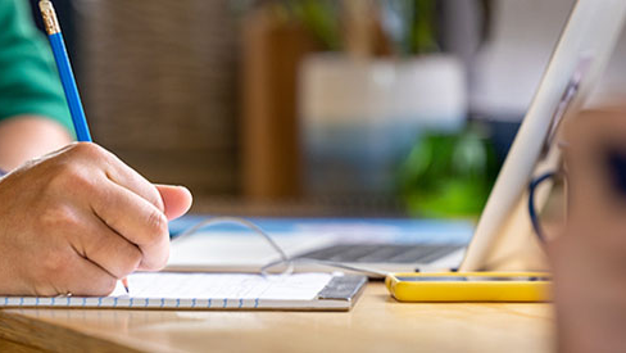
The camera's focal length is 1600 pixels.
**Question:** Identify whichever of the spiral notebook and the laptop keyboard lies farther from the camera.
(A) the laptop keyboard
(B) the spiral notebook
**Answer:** A

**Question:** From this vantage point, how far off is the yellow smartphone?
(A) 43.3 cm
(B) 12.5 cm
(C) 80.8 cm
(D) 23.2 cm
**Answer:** C

